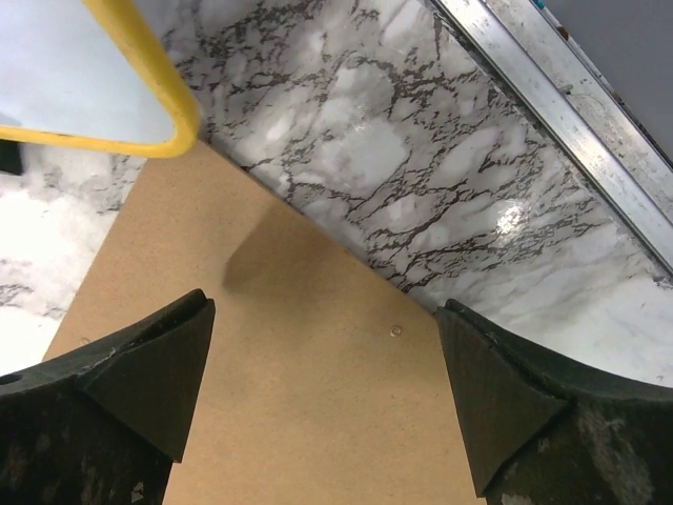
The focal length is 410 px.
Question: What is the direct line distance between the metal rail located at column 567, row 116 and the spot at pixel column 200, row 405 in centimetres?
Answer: 18.8

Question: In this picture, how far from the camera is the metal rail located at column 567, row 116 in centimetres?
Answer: 13.1

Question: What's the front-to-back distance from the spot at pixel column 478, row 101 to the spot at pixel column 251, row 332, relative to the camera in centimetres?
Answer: 4.0

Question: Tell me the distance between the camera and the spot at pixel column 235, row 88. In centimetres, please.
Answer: 14.2

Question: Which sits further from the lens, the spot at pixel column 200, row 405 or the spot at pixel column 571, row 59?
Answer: spot at pixel column 200, row 405

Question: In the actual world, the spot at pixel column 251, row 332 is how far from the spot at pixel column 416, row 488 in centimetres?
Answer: 10.5

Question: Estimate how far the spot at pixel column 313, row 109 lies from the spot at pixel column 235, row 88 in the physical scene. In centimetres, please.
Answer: 2.9

